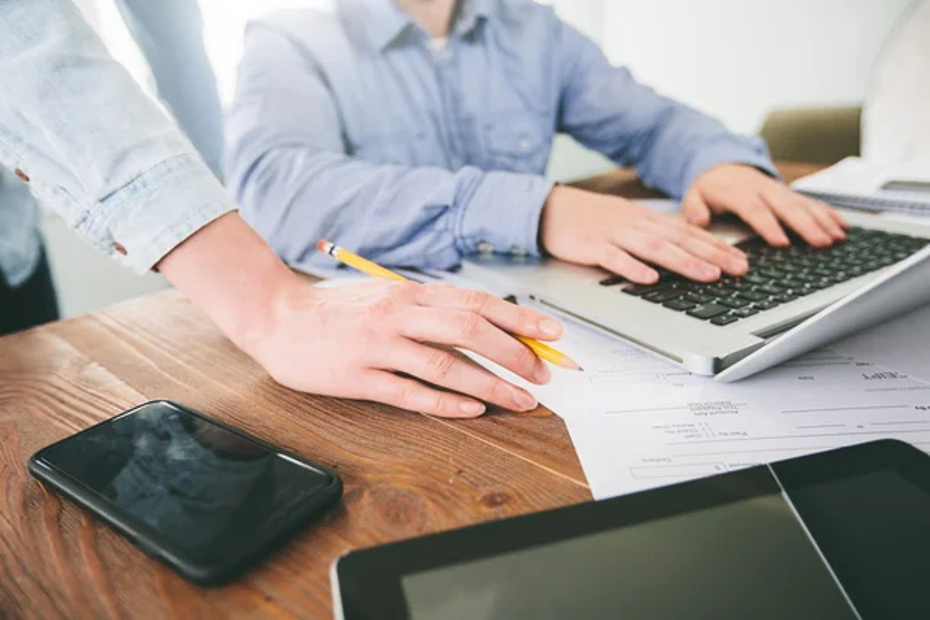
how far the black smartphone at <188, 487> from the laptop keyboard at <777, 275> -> Approximately 15.5 inches
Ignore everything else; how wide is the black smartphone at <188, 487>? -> Approximately 2.6 inches
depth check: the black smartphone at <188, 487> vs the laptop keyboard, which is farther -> The laptop keyboard
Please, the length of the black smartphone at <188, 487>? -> Approximately 5.0 inches
